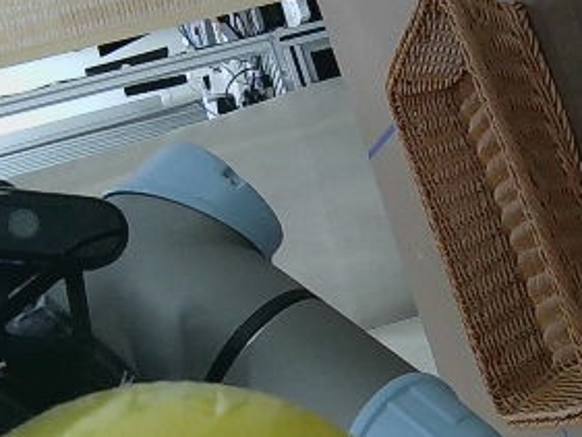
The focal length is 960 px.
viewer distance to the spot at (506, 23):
0.696m
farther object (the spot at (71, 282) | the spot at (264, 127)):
The spot at (264, 127)
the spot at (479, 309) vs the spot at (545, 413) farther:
The spot at (479, 309)
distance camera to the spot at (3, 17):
1.768m
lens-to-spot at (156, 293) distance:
0.400m
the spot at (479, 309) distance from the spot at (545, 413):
0.156m
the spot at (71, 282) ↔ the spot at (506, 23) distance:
0.463m
